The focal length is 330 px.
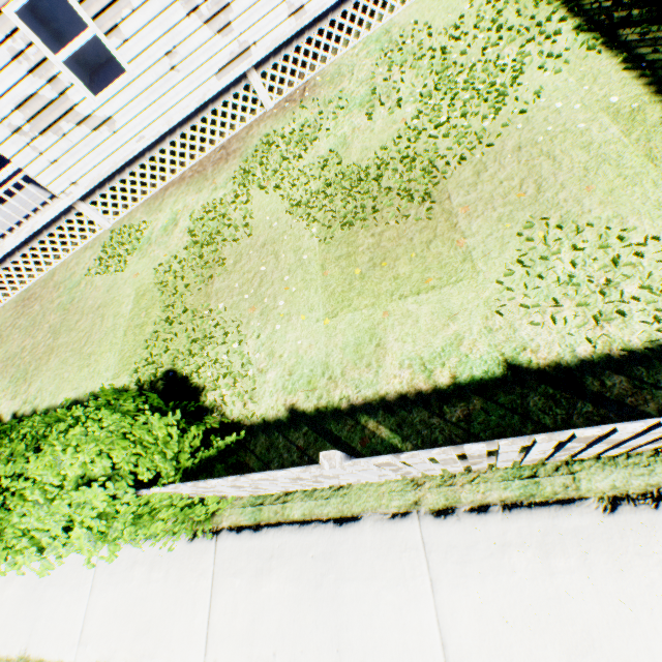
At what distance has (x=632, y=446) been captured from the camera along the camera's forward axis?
7.57ft

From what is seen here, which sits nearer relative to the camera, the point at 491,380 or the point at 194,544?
the point at 491,380

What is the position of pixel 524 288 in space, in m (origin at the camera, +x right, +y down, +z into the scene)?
(2.11, -0.47, 3.60)

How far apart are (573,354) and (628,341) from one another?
443 mm

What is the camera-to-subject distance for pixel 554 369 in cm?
315

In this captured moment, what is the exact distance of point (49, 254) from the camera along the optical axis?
920 cm

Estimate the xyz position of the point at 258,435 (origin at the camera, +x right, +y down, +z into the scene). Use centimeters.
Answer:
(-90, 130, 409)

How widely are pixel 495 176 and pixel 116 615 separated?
6.99m

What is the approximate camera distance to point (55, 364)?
21.7 ft

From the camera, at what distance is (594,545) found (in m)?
2.46

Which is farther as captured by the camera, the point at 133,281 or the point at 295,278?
the point at 133,281

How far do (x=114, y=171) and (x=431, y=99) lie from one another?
22.6 ft

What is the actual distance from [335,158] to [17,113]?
6147 mm

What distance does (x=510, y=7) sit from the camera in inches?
234

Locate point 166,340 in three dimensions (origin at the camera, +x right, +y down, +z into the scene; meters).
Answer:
(-2.75, 0.16, 5.52)

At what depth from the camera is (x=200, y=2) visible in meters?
6.14

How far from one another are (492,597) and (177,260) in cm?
680

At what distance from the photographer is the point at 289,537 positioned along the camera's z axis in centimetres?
333

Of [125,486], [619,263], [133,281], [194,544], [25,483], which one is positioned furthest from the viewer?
[133,281]

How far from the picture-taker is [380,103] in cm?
610

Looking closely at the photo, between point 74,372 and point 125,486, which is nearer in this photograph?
point 125,486

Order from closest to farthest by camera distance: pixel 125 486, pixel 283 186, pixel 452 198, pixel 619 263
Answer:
pixel 125 486
pixel 619 263
pixel 452 198
pixel 283 186

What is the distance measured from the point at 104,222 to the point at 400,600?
9.72 metres
